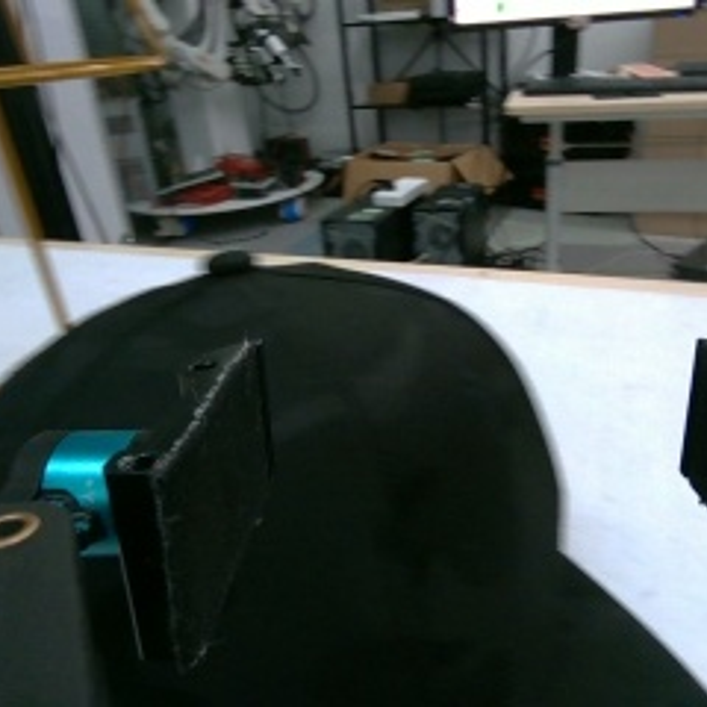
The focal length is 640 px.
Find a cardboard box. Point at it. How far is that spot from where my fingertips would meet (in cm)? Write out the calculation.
Where the fingertips would meet: at (462, 390), depth: about 11.2 cm
Cardboard box: at (440, 163), depth: about 265.4 cm
Forward = object depth - fingertip depth = 265.4 - 11.2 = 254.2 cm
Right of the fingertips: about 10.9 cm
Down from the fingertips: about -79.0 cm
Total distance = sqrt(forward^2 + right^2 + down^2) = sqrt(254.2^2 + 10.9^2 + (-79.0)^2) = 266.4 cm
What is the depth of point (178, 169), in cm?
305.7
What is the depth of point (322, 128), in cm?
336.4
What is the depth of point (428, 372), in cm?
15.9
